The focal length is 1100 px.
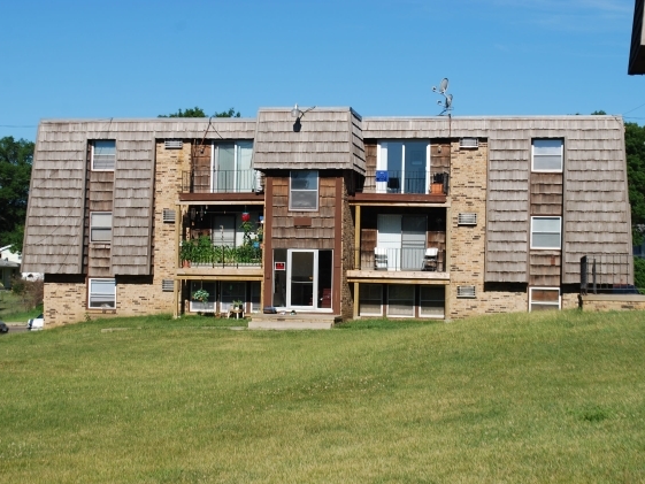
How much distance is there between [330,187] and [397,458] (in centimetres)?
2276

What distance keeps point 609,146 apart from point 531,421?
23.2 metres

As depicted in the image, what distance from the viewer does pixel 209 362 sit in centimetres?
2314

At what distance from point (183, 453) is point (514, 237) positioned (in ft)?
75.8

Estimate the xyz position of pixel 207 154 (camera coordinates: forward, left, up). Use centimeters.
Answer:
(3621, 377, 287)

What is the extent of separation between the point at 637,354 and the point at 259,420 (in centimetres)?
612

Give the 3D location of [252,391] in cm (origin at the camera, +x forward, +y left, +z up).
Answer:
(1830, 116, -248)

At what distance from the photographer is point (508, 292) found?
3499cm

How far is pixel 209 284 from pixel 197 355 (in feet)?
40.4

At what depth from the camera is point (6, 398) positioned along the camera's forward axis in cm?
1869

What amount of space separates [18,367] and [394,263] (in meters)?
15.5

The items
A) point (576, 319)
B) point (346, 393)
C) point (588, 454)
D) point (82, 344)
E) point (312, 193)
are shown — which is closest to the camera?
point (588, 454)

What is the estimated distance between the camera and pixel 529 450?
10784 mm

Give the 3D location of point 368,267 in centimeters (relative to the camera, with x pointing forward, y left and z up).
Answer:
(3621, -151, -83)

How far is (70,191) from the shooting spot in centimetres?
3662

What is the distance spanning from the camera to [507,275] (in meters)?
34.7

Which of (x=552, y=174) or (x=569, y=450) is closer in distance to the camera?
(x=569, y=450)

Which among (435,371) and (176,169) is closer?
(435,371)

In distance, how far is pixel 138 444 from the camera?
13.8 meters

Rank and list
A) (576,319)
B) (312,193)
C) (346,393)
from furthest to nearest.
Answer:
(312,193) → (576,319) → (346,393)

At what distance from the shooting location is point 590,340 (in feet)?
62.0

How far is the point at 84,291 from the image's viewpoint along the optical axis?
122 ft

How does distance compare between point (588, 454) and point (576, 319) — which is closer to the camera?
point (588, 454)
